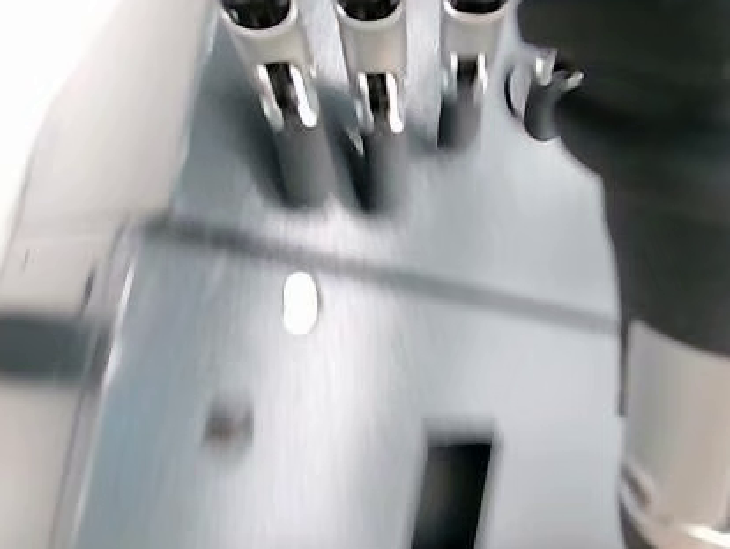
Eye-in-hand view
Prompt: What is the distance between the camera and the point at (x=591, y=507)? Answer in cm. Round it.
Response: 25cm

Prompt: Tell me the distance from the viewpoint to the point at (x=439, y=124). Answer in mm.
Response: 184mm

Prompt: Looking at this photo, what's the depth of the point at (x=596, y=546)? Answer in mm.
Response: 255mm

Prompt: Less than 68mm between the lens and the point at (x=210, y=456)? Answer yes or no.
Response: no

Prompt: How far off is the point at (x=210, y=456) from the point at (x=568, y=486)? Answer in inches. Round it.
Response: 7in

